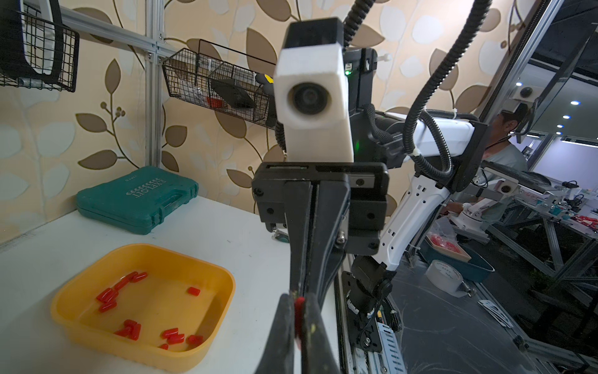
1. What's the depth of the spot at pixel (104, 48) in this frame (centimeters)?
About 52.5 cm from the camera.
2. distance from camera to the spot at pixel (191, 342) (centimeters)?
I'd say 35.3 cm.
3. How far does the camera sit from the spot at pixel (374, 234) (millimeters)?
Looks like 171 mm.
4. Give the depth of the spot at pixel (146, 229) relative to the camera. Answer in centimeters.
52.1 cm, roughly.
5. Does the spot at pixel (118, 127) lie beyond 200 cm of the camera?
no
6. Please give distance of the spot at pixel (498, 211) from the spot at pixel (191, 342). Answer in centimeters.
The distance is about 147.9 cm.
